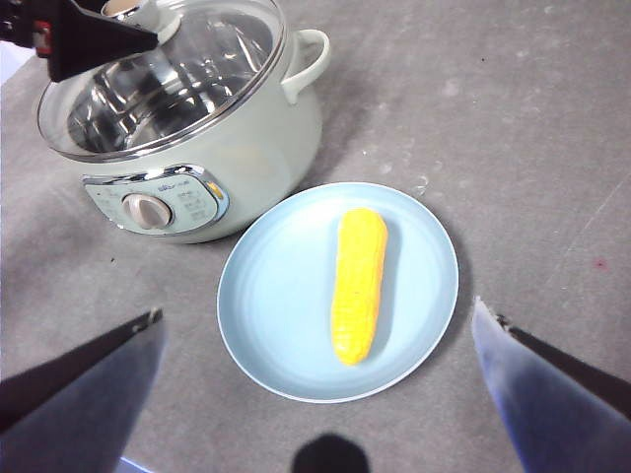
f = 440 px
- more distant: the spot at pixel x=567, y=382 or the corn at x=359, y=283: The corn at x=359, y=283.
- more distant: the plate at x=275, y=296 or the spot at pixel x=412, y=73: The spot at pixel x=412, y=73.
- more distant: the spot at pixel x=150, y=65 or the spot at pixel x=556, y=295: The spot at pixel x=150, y=65.
